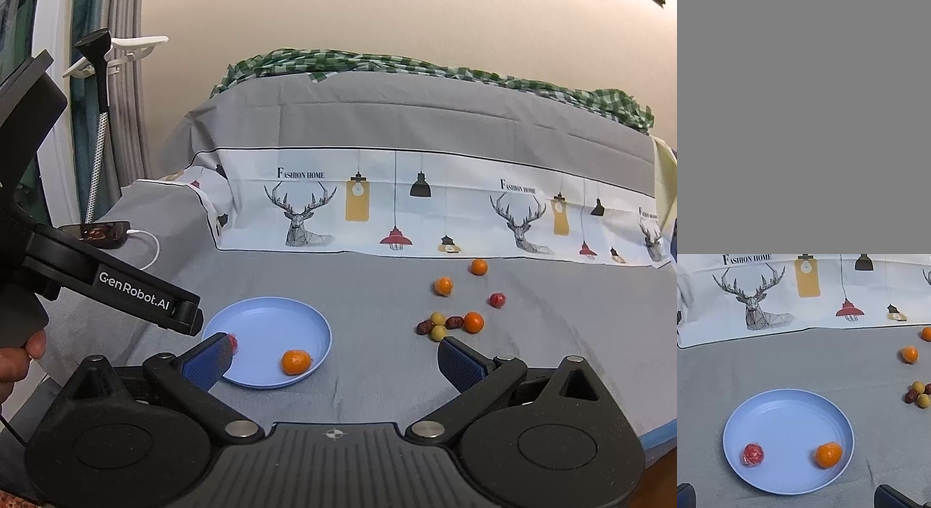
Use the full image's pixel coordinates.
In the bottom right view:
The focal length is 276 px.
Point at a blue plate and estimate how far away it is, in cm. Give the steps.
Position in the image: (780, 417)
Endpoints: (722, 442), (854, 442)
Apparent size = 854 - 722 = 132 px
Physical size ~ 20.0 cm
Depth = focal length * physical size / apparent size = 276 * 20.0 / 132 = 41.8 cm
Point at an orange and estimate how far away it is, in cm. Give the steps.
Position in the image: (827, 453)
Endpoints: (814, 455), (842, 455)
Apparent size = 842 - 814 = 28 px
Physical size ~ 4.1 cm
Depth = focal length * physical size / apparent size = 276 * 4.1 / 28 = 40.4 cm
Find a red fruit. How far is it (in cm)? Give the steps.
Position in the image: (753, 454)
Endpoints: (753, 443), (753, 467)
Apparent size = 467 - 443 = 24 px
Physical size ~ 3.5 cm
Depth = focal length * physical size / apparent size = 276 * 3.5 / 24 = 40.2 cm
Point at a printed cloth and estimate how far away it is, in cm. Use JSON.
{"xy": [832, 292], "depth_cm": 68.8}
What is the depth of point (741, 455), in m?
0.41
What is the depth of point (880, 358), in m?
0.57
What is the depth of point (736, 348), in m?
0.60
